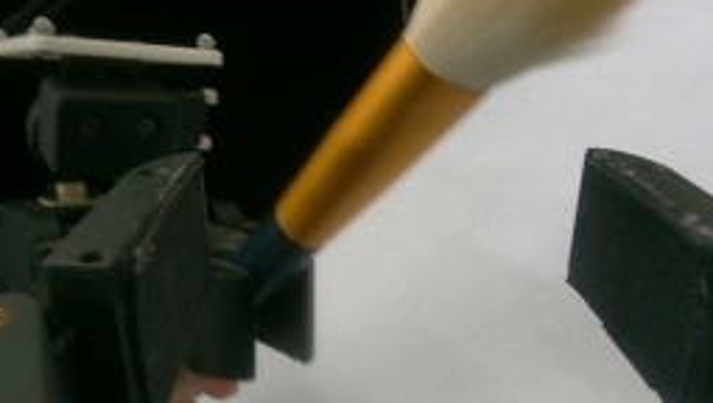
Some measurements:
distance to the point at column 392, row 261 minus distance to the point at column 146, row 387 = 12.9in
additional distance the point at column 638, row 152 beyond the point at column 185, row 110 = 3.9in
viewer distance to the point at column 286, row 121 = 39.3in
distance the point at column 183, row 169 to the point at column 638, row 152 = 11.5in
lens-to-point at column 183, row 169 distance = 3.8in
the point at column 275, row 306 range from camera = 5.5in
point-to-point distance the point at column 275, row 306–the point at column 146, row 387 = 2.6in
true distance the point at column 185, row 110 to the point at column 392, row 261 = 8.3in
